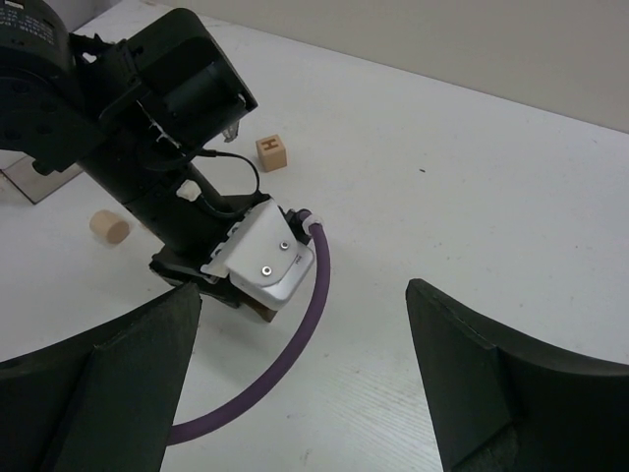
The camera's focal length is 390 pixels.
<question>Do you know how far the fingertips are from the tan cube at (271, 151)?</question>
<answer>around 0.352 meters</answer>
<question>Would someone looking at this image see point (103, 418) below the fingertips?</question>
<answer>yes</answer>
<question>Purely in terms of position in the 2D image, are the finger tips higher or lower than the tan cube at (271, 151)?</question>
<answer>lower</answer>
